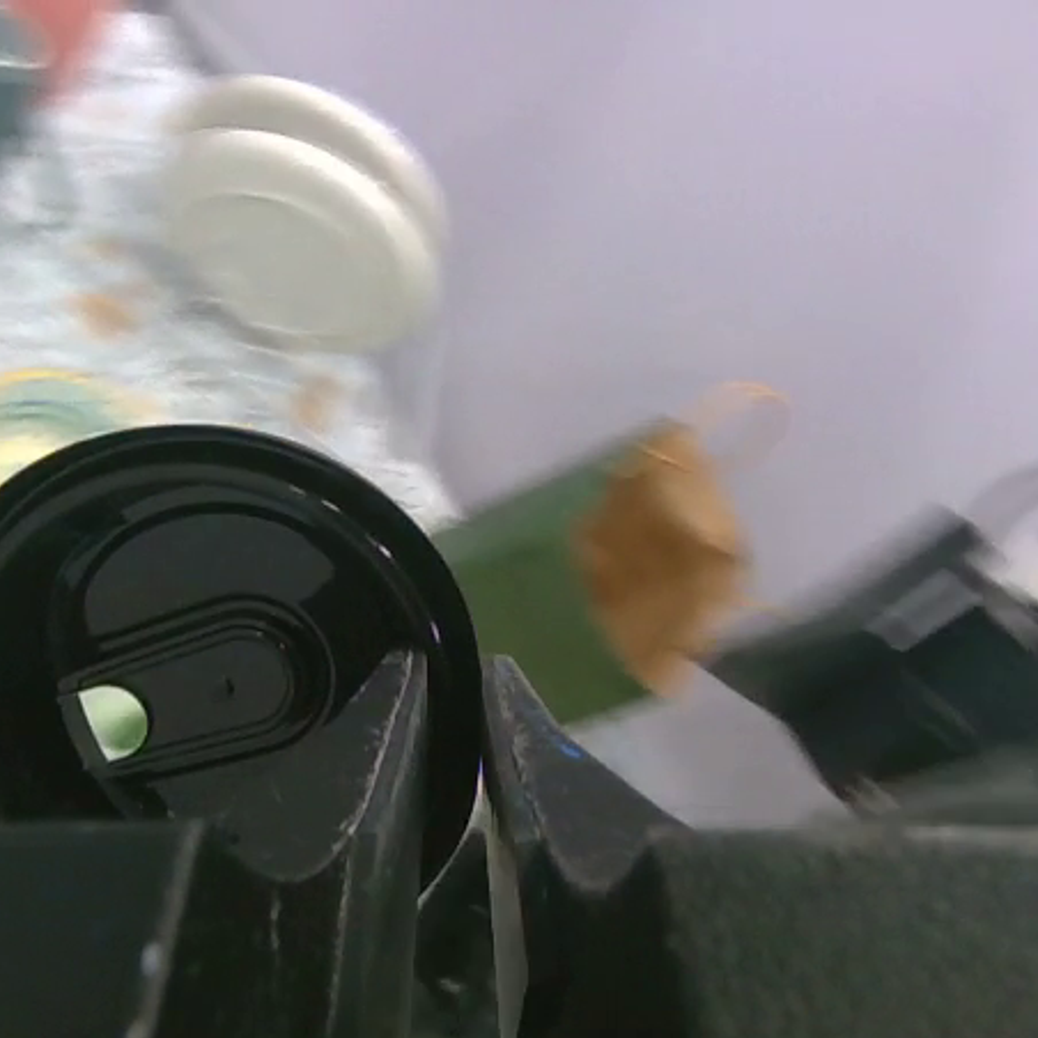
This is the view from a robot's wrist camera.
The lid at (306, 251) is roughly 19 cm across.
